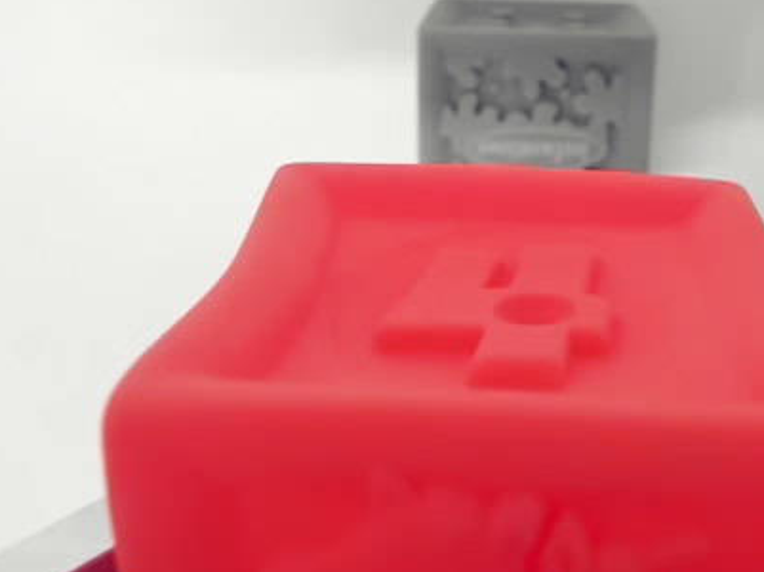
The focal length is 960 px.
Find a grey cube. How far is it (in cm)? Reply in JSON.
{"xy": [528, 81], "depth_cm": 22.3}
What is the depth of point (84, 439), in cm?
30.9
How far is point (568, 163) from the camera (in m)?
0.23
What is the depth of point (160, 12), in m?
0.27
